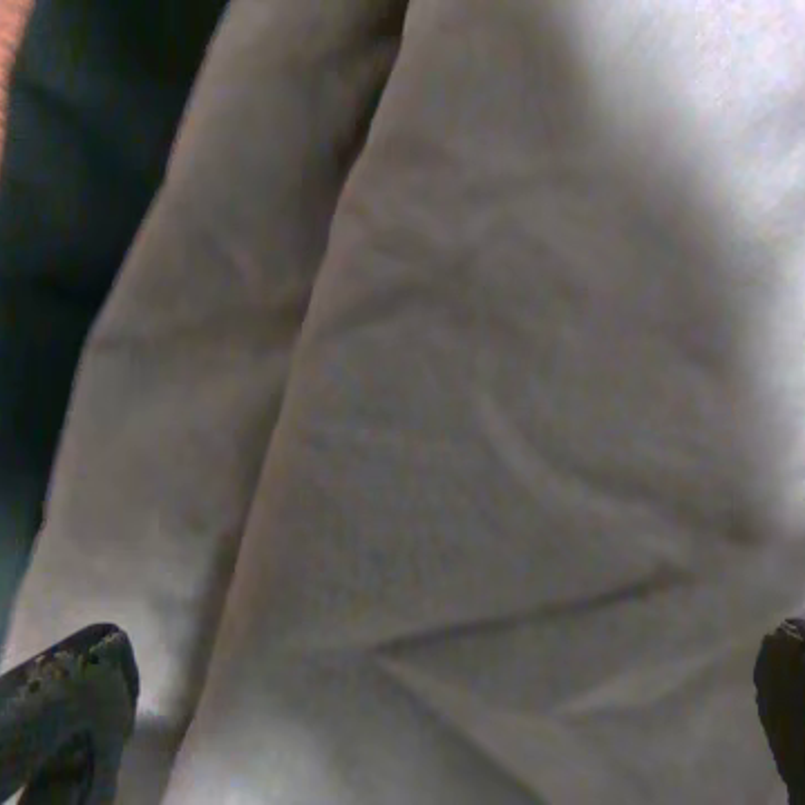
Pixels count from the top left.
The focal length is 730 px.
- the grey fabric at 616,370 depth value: 0.121 m
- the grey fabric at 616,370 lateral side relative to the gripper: Right
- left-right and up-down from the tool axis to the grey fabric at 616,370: Right: 0.028 m / up: 0.024 m
